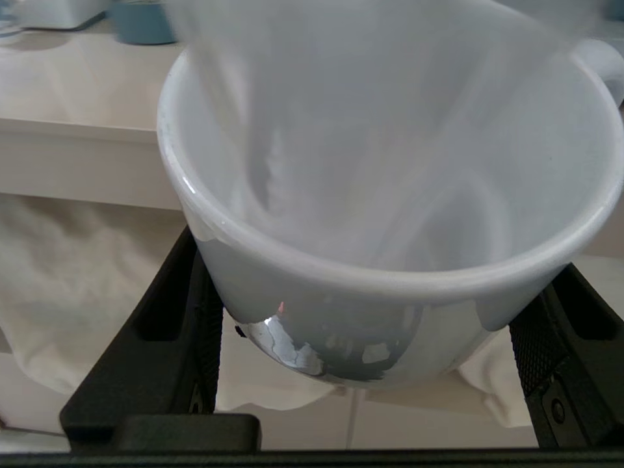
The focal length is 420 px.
Tell me the distance from the viewpoint to the surface at (55,322).
Options: 17.6 in | 31.1 in
31.1 in
Given 40 in, is the surface at (108,67) nearer the camera than that?
Options: No | Yes
Yes
Tell me how far it is between the surface at (108,67) and the surface at (121,253).
Options: 12.3 in | 7.8 in | 19.4 in
12.3 in
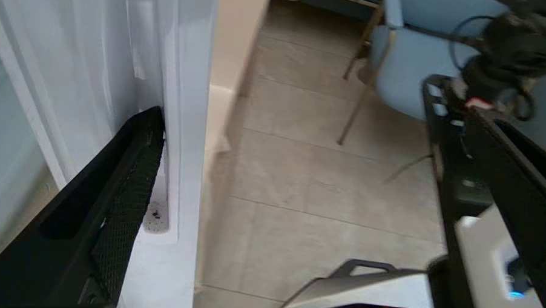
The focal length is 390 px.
Tell me the distance from the viewpoint to the surface at (253,247).
Options: 297.8 in | 94.7 in | 53.4 in | 167.9 in
53.4 in
Given 30 in, is the blue chair at (416,33) nearer the camera than that?
Options: No | Yes
No
Tell me how far it is between the blue chair at (416,33) and the surface at (298,25).
Options: 15.4 in | 30.2 in
30.2 in
